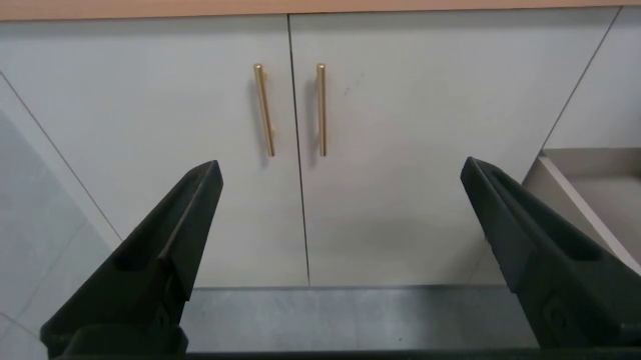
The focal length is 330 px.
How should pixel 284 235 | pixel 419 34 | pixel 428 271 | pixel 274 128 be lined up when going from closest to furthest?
pixel 419 34
pixel 274 128
pixel 284 235
pixel 428 271

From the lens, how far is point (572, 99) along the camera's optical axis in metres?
0.465

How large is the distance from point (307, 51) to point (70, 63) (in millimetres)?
309

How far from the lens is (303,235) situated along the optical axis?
674mm

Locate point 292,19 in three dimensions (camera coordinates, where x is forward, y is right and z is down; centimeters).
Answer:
(38.0, -3.0, -19.3)

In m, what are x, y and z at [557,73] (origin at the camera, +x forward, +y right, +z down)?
(0.436, 0.327, -0.150)

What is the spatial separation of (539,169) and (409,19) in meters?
0.383

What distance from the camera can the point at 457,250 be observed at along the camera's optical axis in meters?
0.731

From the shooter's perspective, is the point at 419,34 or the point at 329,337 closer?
the point at 419,34

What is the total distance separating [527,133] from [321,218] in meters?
0.380

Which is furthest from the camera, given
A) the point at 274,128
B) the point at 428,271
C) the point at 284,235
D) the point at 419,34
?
the point at 428,271

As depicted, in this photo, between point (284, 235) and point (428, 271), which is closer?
point (284, 235)

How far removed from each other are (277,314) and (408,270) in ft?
1.223

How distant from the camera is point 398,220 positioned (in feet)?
2.127

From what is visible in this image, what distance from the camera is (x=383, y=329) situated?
0.849 m

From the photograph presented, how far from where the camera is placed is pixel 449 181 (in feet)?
1.890

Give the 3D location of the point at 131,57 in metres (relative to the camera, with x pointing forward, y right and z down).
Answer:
(0.411, -0.238, -0.161)

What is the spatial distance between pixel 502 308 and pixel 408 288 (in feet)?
0.848

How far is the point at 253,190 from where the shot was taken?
0.581 m

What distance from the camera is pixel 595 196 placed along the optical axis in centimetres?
61.7

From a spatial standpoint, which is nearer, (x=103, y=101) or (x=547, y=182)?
(x=103, y=101)

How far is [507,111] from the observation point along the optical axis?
477 mm

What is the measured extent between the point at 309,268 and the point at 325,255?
0.065m
